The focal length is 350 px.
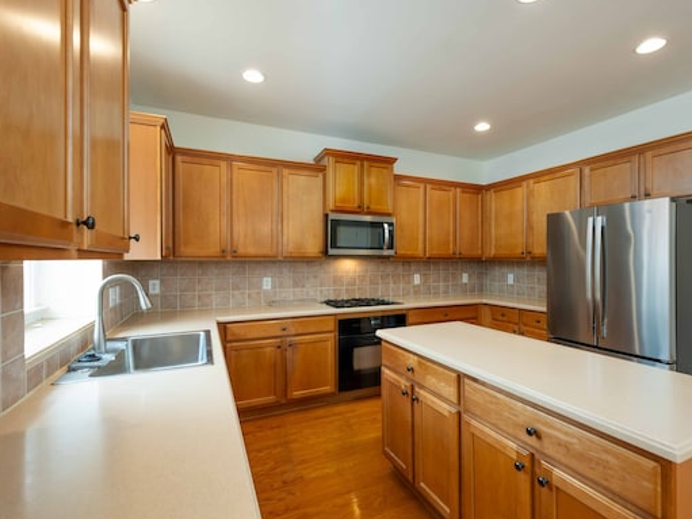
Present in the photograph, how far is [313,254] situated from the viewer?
337 centimetres

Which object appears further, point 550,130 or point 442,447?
point 550,130

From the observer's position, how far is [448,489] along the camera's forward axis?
153cm

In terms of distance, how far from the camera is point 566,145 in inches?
138

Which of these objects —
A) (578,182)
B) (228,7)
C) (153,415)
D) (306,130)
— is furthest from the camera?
(306,130)

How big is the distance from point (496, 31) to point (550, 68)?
0.64 meters

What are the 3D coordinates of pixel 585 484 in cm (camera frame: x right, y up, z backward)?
(71, -66, -97)

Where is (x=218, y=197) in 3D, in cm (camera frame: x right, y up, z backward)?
(-107, 53, -306)

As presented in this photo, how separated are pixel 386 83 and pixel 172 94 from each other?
1697 millimetres

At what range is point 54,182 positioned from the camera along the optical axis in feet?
2.23

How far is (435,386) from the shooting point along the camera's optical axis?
5.26ft

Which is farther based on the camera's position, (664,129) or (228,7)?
(664,129)

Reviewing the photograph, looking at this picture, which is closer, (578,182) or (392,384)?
(392,384)

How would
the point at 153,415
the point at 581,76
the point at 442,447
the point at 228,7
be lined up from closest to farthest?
the point at 153,415, the point at 442,447, the point at 228,7, the point at 581,76

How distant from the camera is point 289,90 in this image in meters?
2.73

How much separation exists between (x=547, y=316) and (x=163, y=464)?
9.69ft

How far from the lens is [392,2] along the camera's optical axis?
1.77 meters

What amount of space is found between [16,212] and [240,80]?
2.44m

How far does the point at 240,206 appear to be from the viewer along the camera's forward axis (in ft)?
10.3

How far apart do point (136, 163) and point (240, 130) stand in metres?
1.31

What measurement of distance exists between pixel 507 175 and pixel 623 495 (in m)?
3.95

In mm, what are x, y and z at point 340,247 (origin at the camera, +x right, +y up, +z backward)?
(-38, 116, -3356)

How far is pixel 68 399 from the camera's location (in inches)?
47.8
